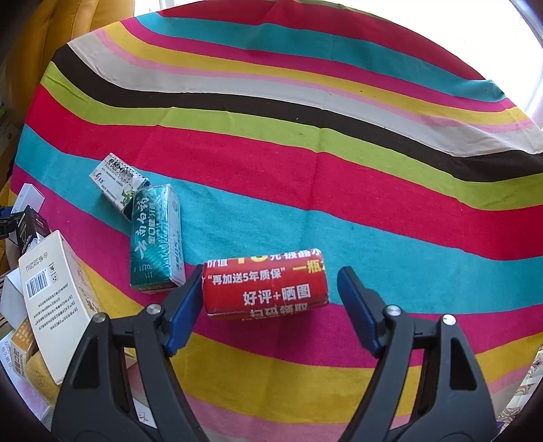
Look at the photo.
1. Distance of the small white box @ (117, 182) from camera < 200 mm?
yes
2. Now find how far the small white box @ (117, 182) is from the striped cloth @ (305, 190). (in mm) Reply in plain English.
The straight-line distance between the striped cloth @ (305, 190) and the small white box @ (117, 182) is 156 mm.
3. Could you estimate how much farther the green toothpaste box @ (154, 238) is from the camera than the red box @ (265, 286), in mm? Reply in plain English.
In this image, the green toothpaste box @ (154, 238) is behind the red box @ (265, 286) by roughly 24 mm.
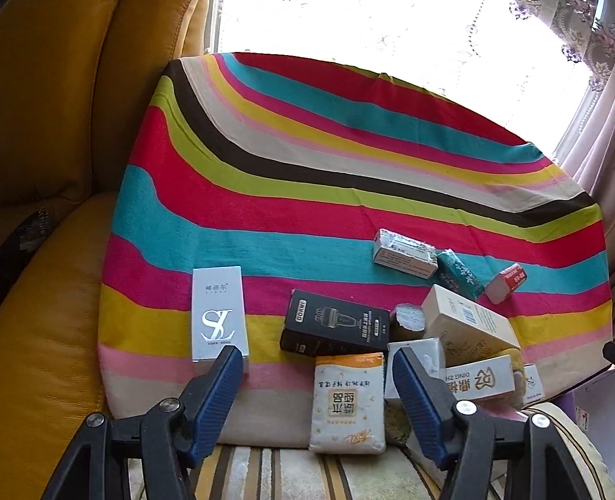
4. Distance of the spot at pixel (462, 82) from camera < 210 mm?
no
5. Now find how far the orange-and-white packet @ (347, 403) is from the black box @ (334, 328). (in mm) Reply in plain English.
The straight-line distance between the black box @ (334, 328) and the orange-and-white packet @ (347, 403) is 56 mm.
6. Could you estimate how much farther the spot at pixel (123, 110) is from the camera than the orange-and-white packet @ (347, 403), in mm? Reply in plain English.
In this image, the spot at pixel (123, 110) is behind the orange-and-white packet @ (347, 403) by roughly 81 mm.
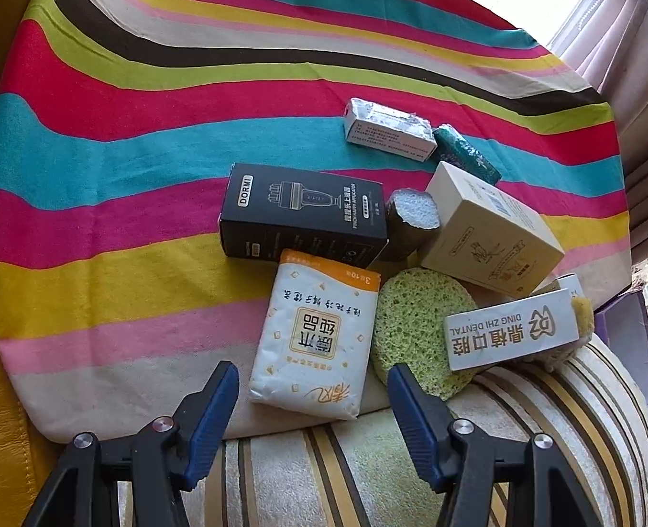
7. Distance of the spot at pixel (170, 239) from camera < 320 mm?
yes
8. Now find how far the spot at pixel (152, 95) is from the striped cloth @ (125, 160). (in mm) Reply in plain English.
The straight-line distance between the striped cloth @ (125, 160) and the spot at pixel (152, 95) is 84 mm.
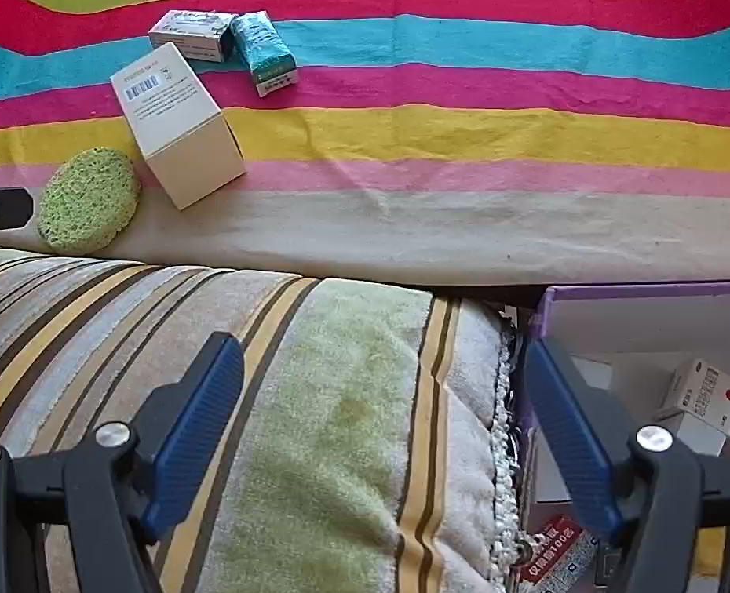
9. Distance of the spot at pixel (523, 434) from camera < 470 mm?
yes
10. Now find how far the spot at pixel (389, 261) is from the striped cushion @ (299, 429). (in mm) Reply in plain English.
The straight-line distance between the striped cushion @ (299, 429) and the spot at pixel (389, 261) is 123 mm.
